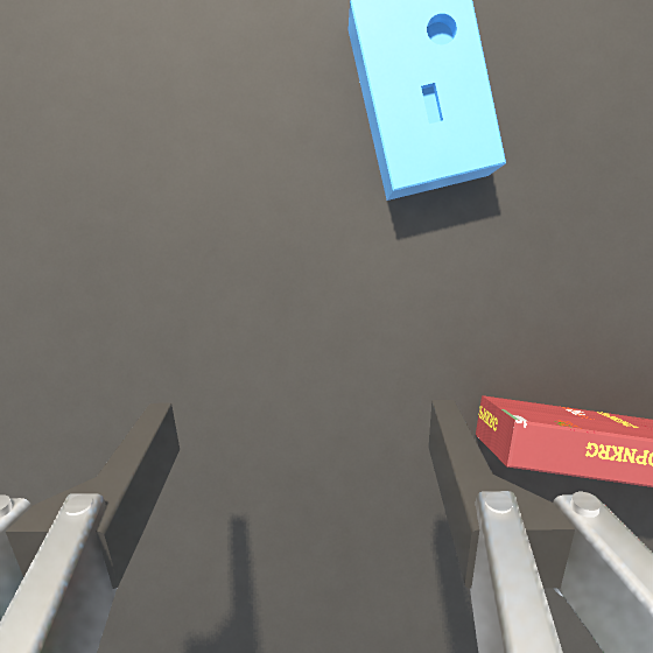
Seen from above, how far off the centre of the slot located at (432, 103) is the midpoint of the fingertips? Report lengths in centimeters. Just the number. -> 10.1
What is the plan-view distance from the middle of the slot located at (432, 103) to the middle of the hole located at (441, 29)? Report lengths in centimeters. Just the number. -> 2.3
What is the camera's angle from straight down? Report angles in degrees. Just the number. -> 5
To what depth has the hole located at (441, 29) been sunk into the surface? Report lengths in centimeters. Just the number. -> 0.5
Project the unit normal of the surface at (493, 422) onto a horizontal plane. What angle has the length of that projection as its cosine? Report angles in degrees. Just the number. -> 0
